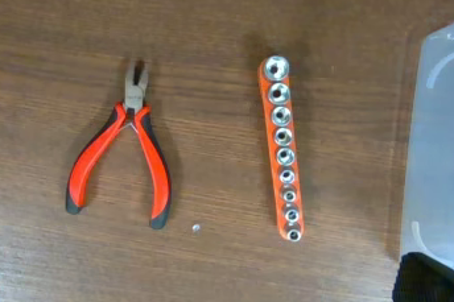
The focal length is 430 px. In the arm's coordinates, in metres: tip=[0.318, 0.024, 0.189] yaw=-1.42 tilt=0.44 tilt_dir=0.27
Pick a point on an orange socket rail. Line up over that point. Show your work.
Orange socket rail: pixel (275, 86)
Going straight down, the gripper lands at: (210, 169)
Error right in the picture: about 0.041 m
Error up in the picture: about 0.056 m
Picture right, in the arm's axes = (cos(yaw), sin(yaw)) = (cos(-1.42), sin(-1.42)) = (0.150, -0.989)
Picture up, in the arm's axes = (-sin(yaw), cos(yaw)) = (0.989, 0.150)
Move = error right * picture right + error up * picture up = 0.041 * (0.150, -0.989) + 0.056 * (0.989, 0.150) = (0.062, -0.032) m
Goal = tip + move = (0.318, 0.024) + (0.062, -0.032) = (0.380, -0.008) m
Length of the move = sqrt(0.062^2 + (-0.032)^2) = 0.070 m
Lined up before the move (within 0.02 m)? 0.070 >= 0.02, so no
